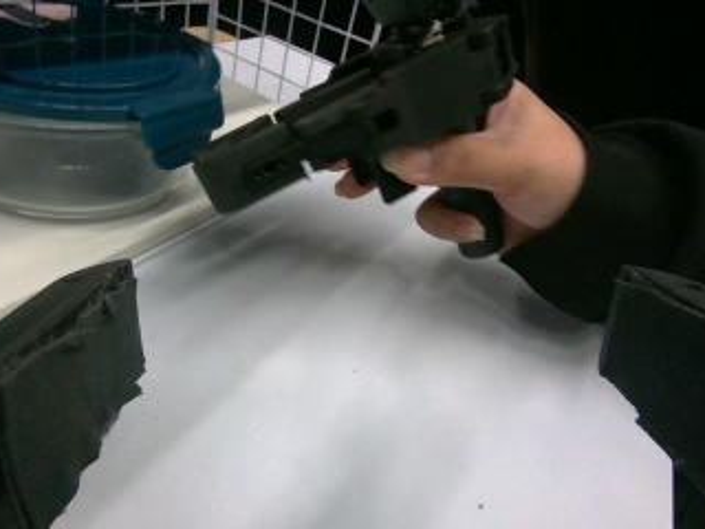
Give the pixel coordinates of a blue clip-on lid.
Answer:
[67,73]

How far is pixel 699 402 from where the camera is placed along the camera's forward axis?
7.5 centimetres

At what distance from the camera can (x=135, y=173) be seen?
0.742ft

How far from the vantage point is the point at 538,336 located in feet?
0.95

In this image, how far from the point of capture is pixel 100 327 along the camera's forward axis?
7.2 cm

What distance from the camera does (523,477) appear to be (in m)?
0.21

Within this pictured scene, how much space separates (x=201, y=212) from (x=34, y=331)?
21.8 centimetres

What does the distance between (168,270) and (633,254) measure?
0.23 m

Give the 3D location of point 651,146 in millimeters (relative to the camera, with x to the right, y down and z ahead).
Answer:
(151, -60, 250)

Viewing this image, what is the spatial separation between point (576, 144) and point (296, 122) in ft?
0.45

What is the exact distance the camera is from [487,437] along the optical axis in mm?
221

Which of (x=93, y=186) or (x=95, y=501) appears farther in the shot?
(x=93, y=186)

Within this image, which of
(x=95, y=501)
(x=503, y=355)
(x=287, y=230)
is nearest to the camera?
(x=95, y=501)

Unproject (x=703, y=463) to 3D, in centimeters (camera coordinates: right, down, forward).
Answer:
(5.3, 3.0, 7.5)

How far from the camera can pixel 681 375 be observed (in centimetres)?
7.8

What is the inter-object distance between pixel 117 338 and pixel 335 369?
15.7 centimetres

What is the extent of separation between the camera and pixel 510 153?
21.4cm

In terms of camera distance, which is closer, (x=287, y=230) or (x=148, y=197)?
(x=148, y=197)
